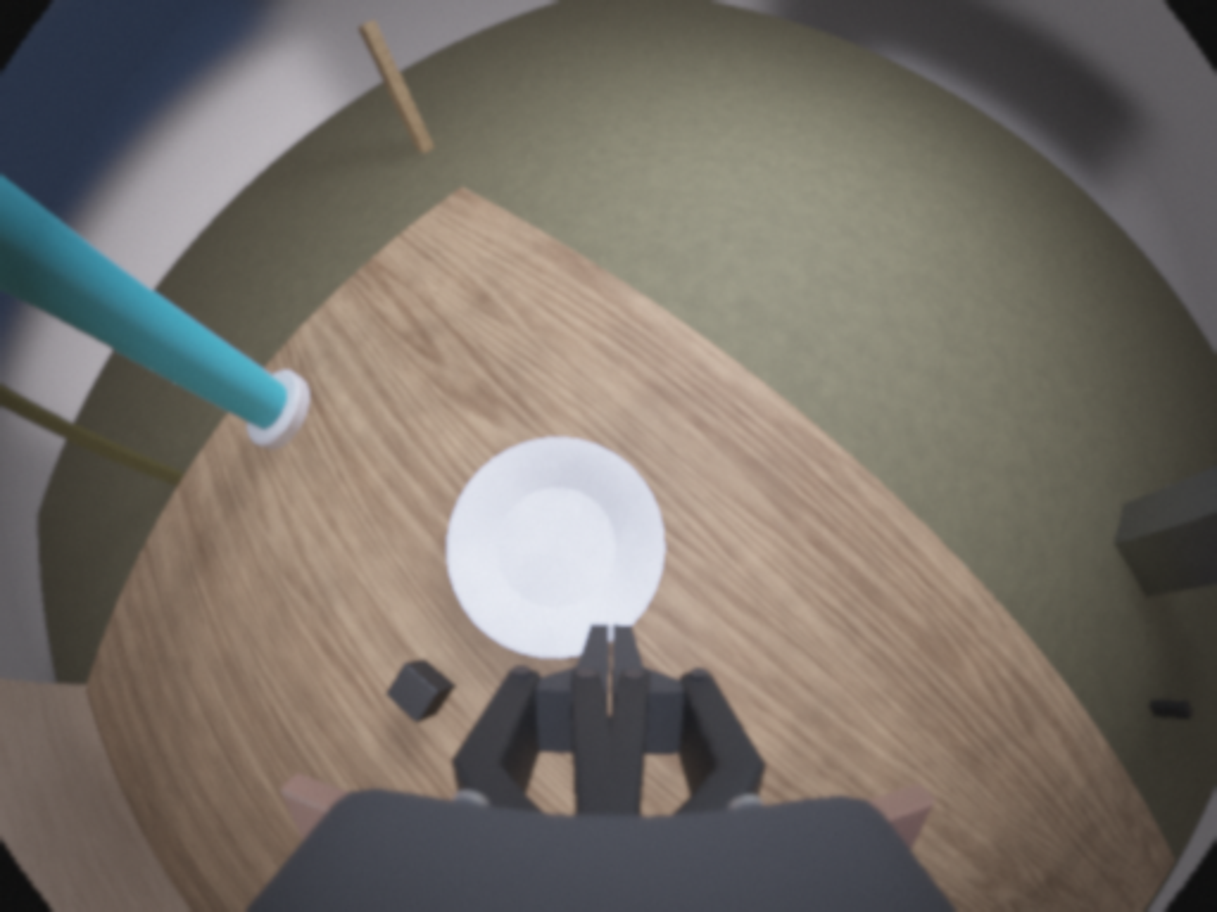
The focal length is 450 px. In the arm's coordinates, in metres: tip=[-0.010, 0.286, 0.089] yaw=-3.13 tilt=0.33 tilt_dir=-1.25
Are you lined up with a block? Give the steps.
Block: at (419, 689)
Where the gripper would land: (637, 621)
Error right in the picture ≈ -0.155 m
Error up in the picture ≈ -0.062 m
Picture right, in the arm's axes = (cos(yaw), sin(yaw)) = (cos(-3.13), sin(-3.13)) = (-1.000, -0.012)
Picture up, in the arm's axes = (-sin(yaw), cos(yaw)) = (0.012, -1.000)
Move = error right × picture right + error up × picture up = -0.155 × (-1.000, -0.012) + (-0.062) × (0.012, -1.000) = (0.154, 0.064) m
Target = tip + move = (-0.010, 0.286) + (0.154, 0.064) = (0.144, 0.350) m
Distance to move = √(0.154² + 0.064²) = 0.167 m
Lined up (within 0.02 m)? 0.167 ≥ 0.02, so no
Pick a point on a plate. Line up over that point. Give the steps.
Plate: at (555, 545)
Where the gripper would land: (637, 621)
Error right in the picture ≈ -0.062 m
Error up in the picture ≈ 0.056 m
Picture right, in the arm's axes = (cos(yaw), sin(yaw)) = (cos(-3.13), sin(-3.13)) = (-1.000, -0.012)
Picture up, in the arm's axes = (-sin(yaw), cos(yaw)) = (0.012, -1.000)
Move = error right × picture right + error up × picture up = -0.062 × (-1.000, -0.012) + 0.056 × (0.012, -1.000) = (0.063, -0.055) m
Target = tip + move = (-0.010, 0.286) + (0.063, -0.055) = (0.053, 0.231) m
Distance to move = √(0.063² + (-0.055)²) = 0.084 m
Lined up before moving (within 0.02 m)? 0.084 ≥ 0.02, so no
